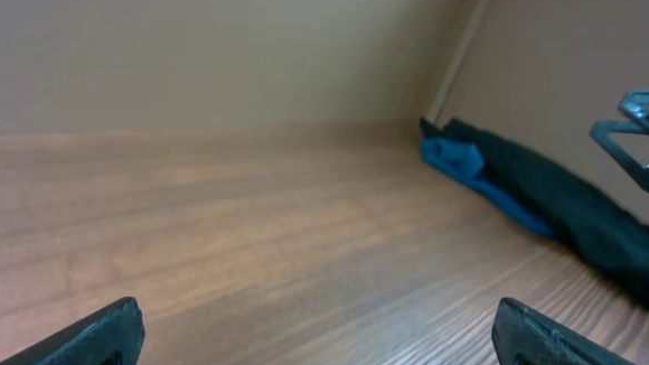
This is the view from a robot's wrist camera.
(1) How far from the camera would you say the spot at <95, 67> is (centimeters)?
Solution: Maybe 50.7 cm.
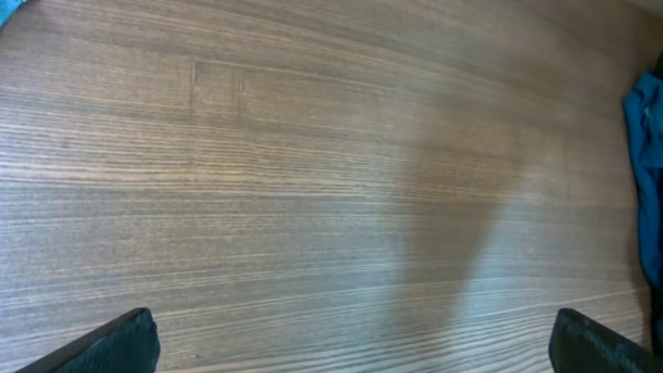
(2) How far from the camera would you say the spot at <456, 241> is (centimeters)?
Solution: Maybe 41.0 cm.
